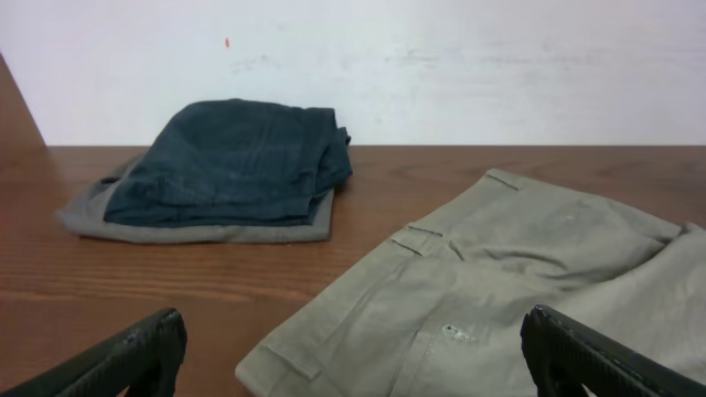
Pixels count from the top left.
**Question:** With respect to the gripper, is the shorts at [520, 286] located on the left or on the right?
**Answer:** From what I can see, right.

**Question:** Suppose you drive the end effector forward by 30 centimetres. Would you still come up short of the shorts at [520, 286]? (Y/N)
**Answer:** N.

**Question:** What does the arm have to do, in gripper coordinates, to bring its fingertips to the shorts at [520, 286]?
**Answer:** Move 14.5 centimetres to the right, 13.5 centimetres down and 17.8 centimetres forward.

